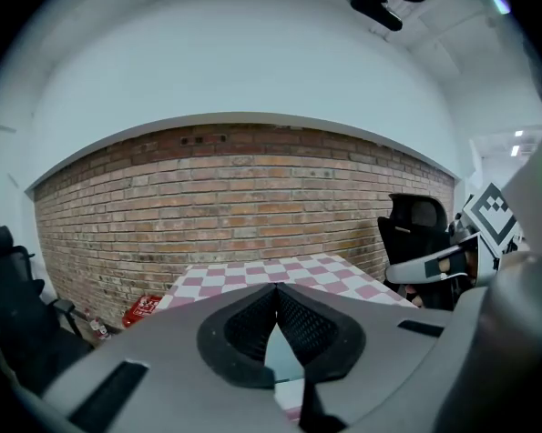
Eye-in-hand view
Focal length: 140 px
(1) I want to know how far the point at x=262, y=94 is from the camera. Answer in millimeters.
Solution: About 456 millimeters from the camera.
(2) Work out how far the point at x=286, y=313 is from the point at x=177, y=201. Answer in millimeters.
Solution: Roughly 689 millimeters.
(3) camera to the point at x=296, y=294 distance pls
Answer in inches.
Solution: 3 inches or so.
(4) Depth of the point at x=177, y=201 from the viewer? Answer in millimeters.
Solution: It's roughly 583 millimeters from the lens.
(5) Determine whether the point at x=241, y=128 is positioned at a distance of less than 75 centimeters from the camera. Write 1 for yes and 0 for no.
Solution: 1
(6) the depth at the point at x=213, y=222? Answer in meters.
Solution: 0.62 meters or so.
